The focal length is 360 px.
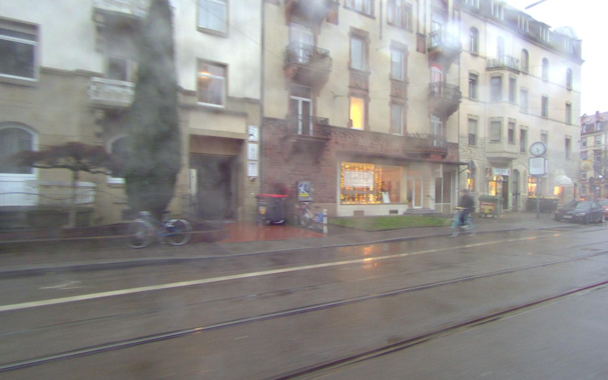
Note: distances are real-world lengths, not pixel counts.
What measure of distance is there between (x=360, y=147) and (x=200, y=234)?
13706mm

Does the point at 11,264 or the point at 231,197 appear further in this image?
the point at 231,197

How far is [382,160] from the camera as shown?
2292cm

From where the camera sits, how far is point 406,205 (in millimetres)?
24991

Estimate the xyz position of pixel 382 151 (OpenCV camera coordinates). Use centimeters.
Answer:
(504, -234, 2290)

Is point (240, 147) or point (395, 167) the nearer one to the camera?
point (240, 147)

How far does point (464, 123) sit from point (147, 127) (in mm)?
24432

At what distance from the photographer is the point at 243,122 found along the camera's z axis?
17507 mm

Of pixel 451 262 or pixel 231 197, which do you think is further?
pixel 231 197

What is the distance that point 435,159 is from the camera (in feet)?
80.9

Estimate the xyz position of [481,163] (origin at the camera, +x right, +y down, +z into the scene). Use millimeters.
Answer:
(14237, -2003, 28769)

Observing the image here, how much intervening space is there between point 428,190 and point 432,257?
17.6 m

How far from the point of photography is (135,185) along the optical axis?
1008 centimetres

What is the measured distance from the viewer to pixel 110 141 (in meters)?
14.7

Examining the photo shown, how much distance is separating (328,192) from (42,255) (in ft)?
47.8

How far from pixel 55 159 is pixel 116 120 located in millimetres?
3687

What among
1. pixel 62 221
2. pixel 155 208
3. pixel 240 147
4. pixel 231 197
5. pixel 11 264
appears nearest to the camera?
pixel 11 264

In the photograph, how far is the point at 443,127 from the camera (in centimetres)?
2629

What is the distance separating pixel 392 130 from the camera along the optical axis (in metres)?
24.1

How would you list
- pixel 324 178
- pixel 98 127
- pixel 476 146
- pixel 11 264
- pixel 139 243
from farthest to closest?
pixel 476 146, pixel 324 178, pixel 98 127, pixel 139 243, pixel 11 264

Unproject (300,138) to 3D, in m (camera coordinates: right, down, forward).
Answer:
(-0.17, -2.60, 18.92)

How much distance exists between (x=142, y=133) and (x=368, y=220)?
10.0 m

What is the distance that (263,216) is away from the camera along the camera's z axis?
1557cm
